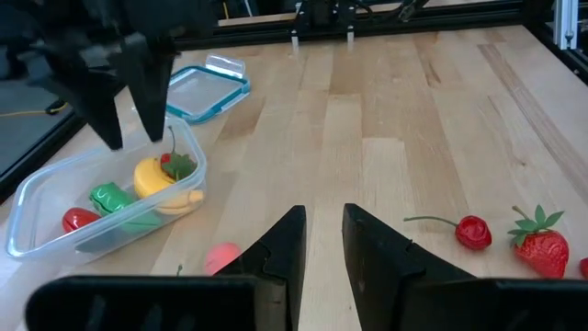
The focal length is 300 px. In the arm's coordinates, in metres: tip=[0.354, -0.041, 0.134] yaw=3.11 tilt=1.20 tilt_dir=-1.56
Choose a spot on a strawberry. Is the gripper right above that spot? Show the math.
Strawberry: pixel (542, 249)
Where the gripper would land: below the picture
Gap right in the picture ~ 0.154 m
Gap up in the picture ~ 0.050 m
Picture right, in the arm's axes = (cos(yaw), sin(yaw)) = (cos(3.11), sin(3.11)) = (-1.000, 0.032)
Picture up, in the arm's axes = (-sin(yaw), cos(yaw)) = (-0.032, -1.000)
Move = gap right * picture right + gap up * picture up = 0.154 * (-1.000, 0.032) + 0.050 * (-0.032, -1.000) = (-0.156, -0.045) m
Goal = tip + move = (0.354, -0.041) + (-0.156, -0.045) = (0.198, -0.086) m
Distance to move = sqrt((-0.156)**2 + (-0.045)**2) = 0.162 m
Lined up (within 0.02 m)? 0.162 >= 0.02, so no
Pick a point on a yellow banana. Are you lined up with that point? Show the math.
Yellow banana: pixel (152, 179)
Where the gripper would land: below the picture
Gap right in the picture ~ -0.171 m
Gap up in the picture ~ 0.152 m
Picture right, in the arm's axes = (cos(yaw), sin(yaw)) = (cos(3.11), sin(3.11)) = (-1.000, 0.032)
Picture up, in the arm's axes = (-sin(yaw), cos(yaw)) = (-0.032, -1.000)
Move = gap right * picture right + gap up * picture up = -0.171 * (-1.000, 0.032) + 0.152 * (-0.032, -1.000) = (0.166, -0.157) m
Goal = tip + move = (0.354, -0.041) + (0.166, -0.157) = (0.520, -0.198) m
Distance to move = sqrt(0.166**2 + (-0.157)**2) = 0.228 m
Lined up (within 0.02 m)? 0.228 >= 0.02, so no
